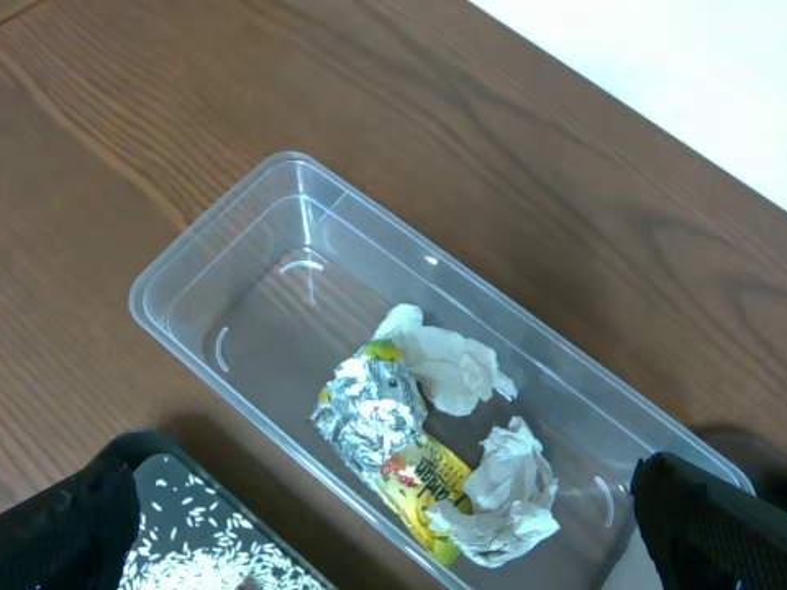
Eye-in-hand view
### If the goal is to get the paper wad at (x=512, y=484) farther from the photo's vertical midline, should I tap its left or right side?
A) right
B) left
B

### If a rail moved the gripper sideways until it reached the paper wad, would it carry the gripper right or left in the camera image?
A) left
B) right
B

